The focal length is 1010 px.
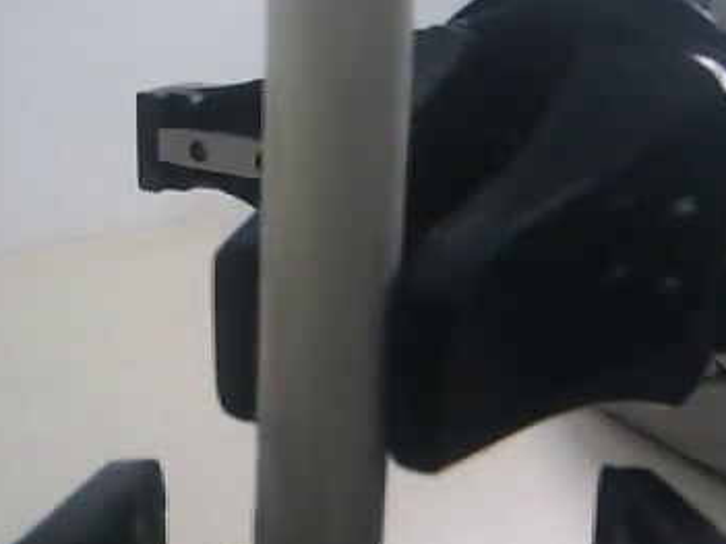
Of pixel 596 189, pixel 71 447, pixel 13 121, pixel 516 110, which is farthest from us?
pixel 13 121

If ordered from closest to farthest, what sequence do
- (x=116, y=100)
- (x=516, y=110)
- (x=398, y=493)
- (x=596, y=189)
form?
(x=596, y=189)
(x=516, y=110)
(x=398, y=493)
(x=116, y=100)

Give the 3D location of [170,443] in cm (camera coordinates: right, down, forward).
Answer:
(-11.3, 10.1, 60.3)

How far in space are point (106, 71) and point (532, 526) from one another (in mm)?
441

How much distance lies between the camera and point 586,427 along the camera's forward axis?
839 millimetres

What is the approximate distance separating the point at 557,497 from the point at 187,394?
10.39 inches

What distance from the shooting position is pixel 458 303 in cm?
10.9

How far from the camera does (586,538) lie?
669 mm

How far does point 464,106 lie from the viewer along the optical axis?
0.16 m

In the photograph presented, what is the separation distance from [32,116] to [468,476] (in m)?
0.39

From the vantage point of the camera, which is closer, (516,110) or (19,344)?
(516,110)

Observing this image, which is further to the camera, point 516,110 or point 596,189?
point 516,110

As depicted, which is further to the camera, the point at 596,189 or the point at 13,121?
the point at 13,121

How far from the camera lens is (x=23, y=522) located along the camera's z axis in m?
0.50

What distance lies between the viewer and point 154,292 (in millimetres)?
788

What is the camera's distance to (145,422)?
0.61 meters

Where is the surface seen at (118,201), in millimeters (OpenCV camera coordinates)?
(-200, -58, 839)

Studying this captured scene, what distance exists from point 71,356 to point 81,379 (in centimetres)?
2.6

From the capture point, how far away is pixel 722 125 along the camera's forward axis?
13.6cm

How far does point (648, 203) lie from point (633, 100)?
0.02 m

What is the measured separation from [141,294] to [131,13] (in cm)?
20.8

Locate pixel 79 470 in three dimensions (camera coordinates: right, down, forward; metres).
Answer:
(-0.152, 0.106, 0.551)

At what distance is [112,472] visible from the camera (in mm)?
107
